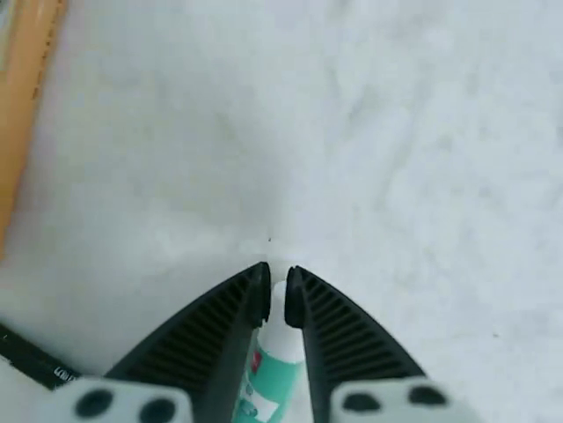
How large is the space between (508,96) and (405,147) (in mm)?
37

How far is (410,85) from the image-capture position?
13.0 centimetres

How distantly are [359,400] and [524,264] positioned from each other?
11.1cm

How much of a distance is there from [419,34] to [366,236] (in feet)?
0.230

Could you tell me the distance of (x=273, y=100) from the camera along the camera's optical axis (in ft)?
0.441

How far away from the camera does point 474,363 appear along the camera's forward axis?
0.168 meters

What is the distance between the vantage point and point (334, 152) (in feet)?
0.455

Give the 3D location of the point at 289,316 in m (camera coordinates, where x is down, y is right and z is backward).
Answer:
(0.032, 0.000, -0.123)

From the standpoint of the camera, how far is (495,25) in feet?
0.407

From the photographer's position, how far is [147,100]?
0.136m

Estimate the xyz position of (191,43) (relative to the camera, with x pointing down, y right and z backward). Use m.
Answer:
(-0.054, -0.032, -0.129)

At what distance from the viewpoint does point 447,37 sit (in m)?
0.125

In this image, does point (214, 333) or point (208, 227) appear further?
point (208, 227)

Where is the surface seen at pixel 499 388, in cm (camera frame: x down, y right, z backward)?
(7.7, 9.1, -17.3)

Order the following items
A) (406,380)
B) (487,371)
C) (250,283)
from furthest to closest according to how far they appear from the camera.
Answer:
1. (487,371)
2. (250,283)
3. (406,380)

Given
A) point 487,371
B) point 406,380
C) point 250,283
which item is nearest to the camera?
point 406,380

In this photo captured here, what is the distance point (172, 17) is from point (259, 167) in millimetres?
55

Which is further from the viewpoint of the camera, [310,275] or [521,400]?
[521,400]

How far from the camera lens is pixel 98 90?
13.5cm

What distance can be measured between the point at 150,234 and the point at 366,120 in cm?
9.1

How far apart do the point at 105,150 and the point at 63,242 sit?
0.043 metres

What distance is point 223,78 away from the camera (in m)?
0.133

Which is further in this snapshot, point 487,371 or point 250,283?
point 487,371
